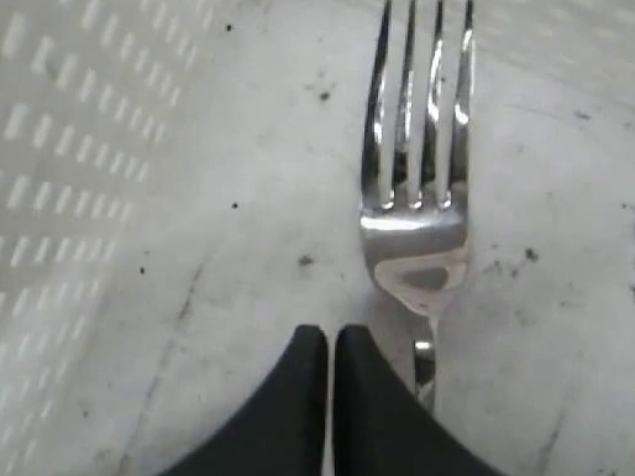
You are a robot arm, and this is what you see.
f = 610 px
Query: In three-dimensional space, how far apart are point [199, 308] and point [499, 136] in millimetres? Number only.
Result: 82
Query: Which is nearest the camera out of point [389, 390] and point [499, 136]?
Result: point [389, 390]
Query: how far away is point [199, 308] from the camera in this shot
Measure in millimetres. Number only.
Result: 148
